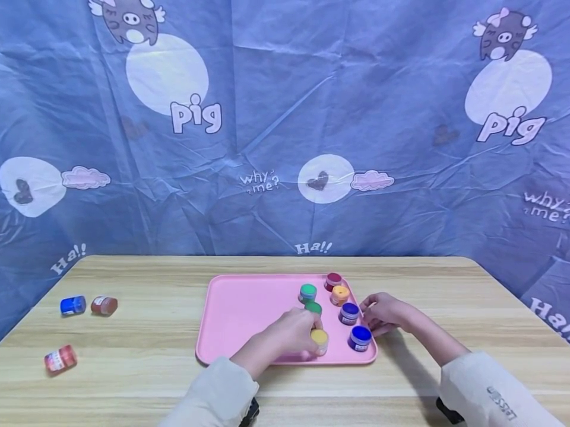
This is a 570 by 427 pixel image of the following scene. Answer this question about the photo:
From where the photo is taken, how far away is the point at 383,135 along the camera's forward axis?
1.912 feet

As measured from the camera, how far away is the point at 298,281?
0.614 m

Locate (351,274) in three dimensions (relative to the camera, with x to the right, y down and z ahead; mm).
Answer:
(153, 160, 658)

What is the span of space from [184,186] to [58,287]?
361 millimetres

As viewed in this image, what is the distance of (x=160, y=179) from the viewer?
56.7 centimetres

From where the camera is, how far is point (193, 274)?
62.0 centimetres

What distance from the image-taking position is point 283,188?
2.064 feet

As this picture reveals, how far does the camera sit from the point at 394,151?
0.600 m

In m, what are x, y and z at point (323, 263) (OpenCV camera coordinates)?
(0.094, 0.139, 0.699)

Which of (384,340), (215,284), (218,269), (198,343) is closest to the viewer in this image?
(198,343)

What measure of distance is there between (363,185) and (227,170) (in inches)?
12.08

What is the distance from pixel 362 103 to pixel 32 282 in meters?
0.755

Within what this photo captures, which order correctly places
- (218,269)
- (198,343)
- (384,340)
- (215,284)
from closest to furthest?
(198,343), (384,340), (215,284), (218,269)

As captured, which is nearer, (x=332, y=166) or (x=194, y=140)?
(x=194, y=140)

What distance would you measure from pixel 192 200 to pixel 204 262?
0.599 feet

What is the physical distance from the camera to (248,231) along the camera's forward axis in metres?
0.680

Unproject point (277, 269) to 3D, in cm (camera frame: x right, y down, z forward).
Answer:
(-2.0, 15.0, 66.1)

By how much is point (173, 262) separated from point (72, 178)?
0.299m

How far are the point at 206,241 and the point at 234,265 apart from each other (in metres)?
0.099

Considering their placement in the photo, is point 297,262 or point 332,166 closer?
point 332,166

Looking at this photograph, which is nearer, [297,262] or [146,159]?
[146,159]

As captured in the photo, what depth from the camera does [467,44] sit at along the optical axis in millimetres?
497

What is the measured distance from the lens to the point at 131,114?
48.0 cm
